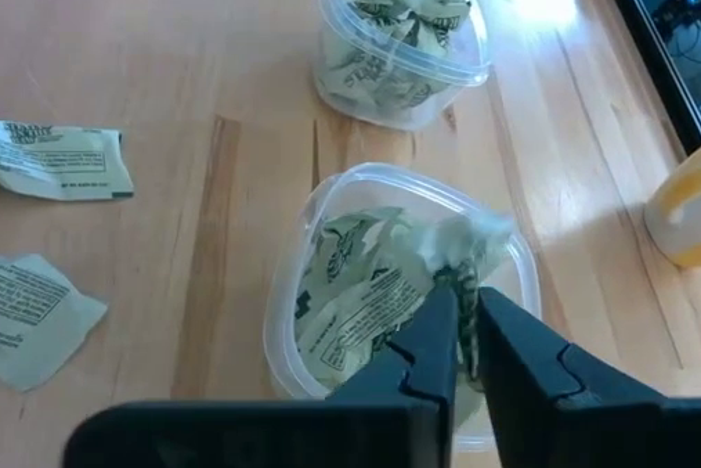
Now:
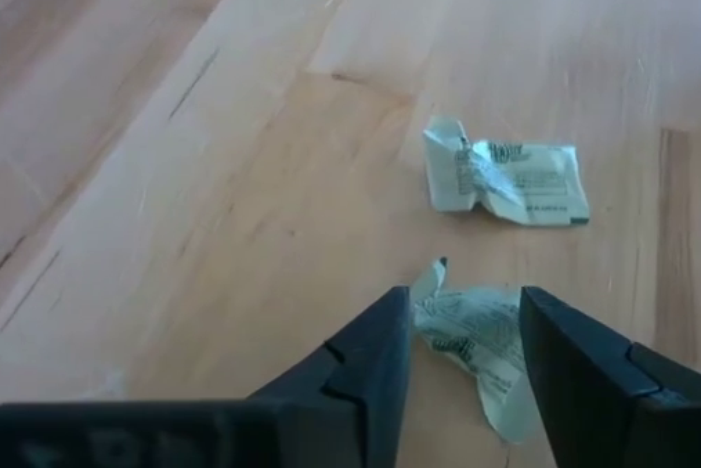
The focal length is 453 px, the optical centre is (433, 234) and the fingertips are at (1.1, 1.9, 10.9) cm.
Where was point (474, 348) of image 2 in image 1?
out of view
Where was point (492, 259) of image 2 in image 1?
[20, 232]
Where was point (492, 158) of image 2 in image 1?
[13, 139]
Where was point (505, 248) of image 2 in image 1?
[37, 222]
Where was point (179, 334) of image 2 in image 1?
out of view
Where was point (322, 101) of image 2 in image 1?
out of view
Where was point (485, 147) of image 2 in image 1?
[2, 128]
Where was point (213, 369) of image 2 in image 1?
out of view
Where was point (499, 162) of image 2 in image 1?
[23, 143]
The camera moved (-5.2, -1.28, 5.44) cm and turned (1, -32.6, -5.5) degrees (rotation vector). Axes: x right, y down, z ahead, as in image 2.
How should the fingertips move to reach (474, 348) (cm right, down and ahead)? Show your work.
Same point in image 1: out of view, so can't triangulate
Depth by eye ≈ 11.7 cm
Right of the camera = (x − centre x) × depth ÷ focal length = (474 − 433) × 11.7 ÷ 453 = 1.1 cm
Down from the camera = (y − centre y) × depth ÷ focal length = (348 − 234) × 11.7 ÷ 453 = 2.9 cm
From the fingertips = (right, down, depth) − fingertips = (1.1, 2.9, 11.7) − (1.1, 1.9, 10.9) = (0.0, 1.0, 0.8) cm
If I closed now, would that point be between the fingertips? maybe
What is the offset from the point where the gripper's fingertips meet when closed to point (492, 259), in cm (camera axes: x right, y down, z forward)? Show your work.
Same point in image 1: (20, 232)
Lens distortion: small
With the camera's turn undone = (20, 232) rotated by (-1, 32.6, 5.5) degrees = (356, 221)
Disparity in x = 356 − 492 = -136 px
Pixels from centre = 356 − 433 = -77 px
Depth = (focal length × move right − pixels from centre × move ahead) ÷ disparity = (453 × (-5.2) − (-77) × 5.44) ÷ (-136) = (-2355.6 − (-418.88)) ÷ (-136) = -1936.72 ÷ (-136) = 14.2 cm
Right of the camera = (x − centre x) × depth ÷ focal length = (492 − 433) × 14.2 ÷ 453 = 1.8 cm
Down from the camera = (y − centre y) × depth ÷ focal length = (259 − 234) × 14.2 ÷ 453 = 0.8 cm
From the fingertips = (right, down, depth) − fingertips = (1.8, 0.8, 14.2) − (1.1, 1.9, 10.9) = (0.7, -1.1, 3.3) cm
If I closed now, would that point be between the fingertips? no
